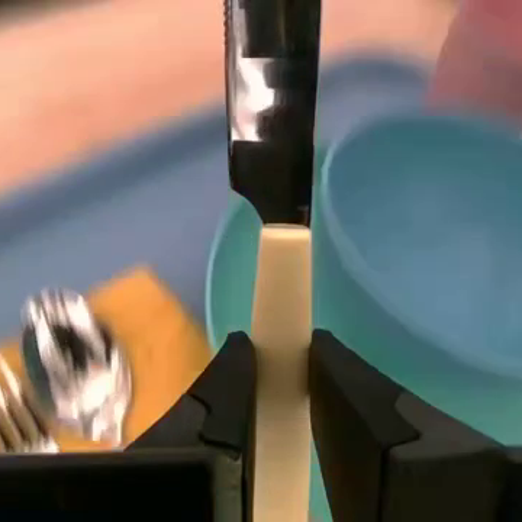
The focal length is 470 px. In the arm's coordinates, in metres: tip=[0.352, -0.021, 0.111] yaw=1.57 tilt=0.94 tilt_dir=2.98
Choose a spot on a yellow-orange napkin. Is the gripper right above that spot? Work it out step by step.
Yellow-orange napkin: at (132, 302)
Spot straight below the gripper: (274, 347)
Offset right in the picture ≈ -0.037 m
Offset up in the picture ≈ 0.071 m
Picture right, in the arm's axes = (cos(yaw), sin(yaw)) = (cos(1.57), sin(1.57)) = (0.001, 1.000)
Picture up, in the arm's axes = (-sin(yaw), cos(yaw)) = (-1.000, 0.001)
Move = offset right × picture right + offset up × picture up = -0.037 × (0.001, 1.000) + 0.071 × (-1.000, 0.001) = (-0.071, -0.037) m
New position = tip + move = (0.352, -0.021) + (-0.071, -0.037) = (0.281, -0.058) m
Length of the move = √((-0.071)² + (-0.037)²) = 0.080 m
Lined up (within 0.02 m)? 0.080 ≥ 0.02, so no
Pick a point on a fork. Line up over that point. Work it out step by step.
Fork: at (6, 427)
Spot straight below the gripper: (274, 347)
Offset right in the picture ≈ -0.081 m
Offset up in the picture ≈ 0.006 m (as if seen from straight overhead; perspective puts the point's pixel below the landing spot)
Picture right, in the arm's axes = (cos(yaw), sin(yaw)) = (cos(1.57), sin(1.57)) = (0.001, 1.000)
Picture up, in the arm's axes = (-sin(yaw), cos(yaw)) = (-1.000, 0.001)
Move = offset right × picture right + offset up × picture up = -0.081 × (0.001, 1.000) + 0.006 × (-1.000, 0.001) = (-0.006, -0.081) m
New position = tip + move = (0.352, -0.021) + (-0.006, -0.081) = (0.346, -0.102) m
Length of the move = √((-0.006)² + (-0.081)²) = 0.081 m
Already lined up (within 0.02 m)? 0.081 ≥ 0.02, so no
